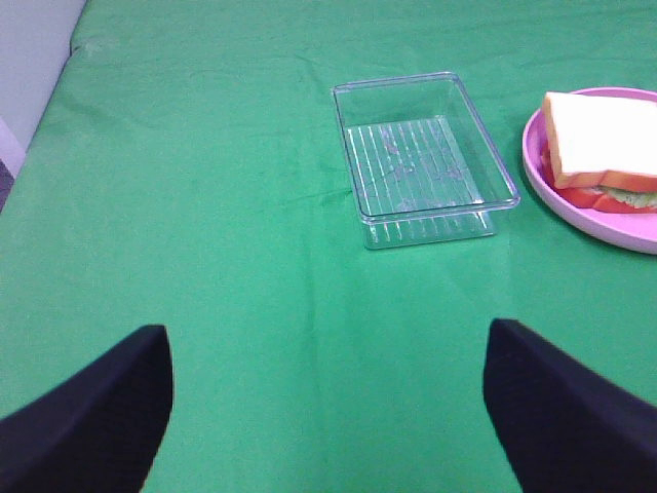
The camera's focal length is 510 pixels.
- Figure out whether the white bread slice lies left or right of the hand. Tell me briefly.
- Right, that's it.
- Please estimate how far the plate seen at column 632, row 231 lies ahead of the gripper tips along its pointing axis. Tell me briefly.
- I'd say 30.8 cm.
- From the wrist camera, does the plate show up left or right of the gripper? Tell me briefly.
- Right, as far as I can tell.
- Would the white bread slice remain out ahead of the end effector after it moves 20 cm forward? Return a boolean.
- true
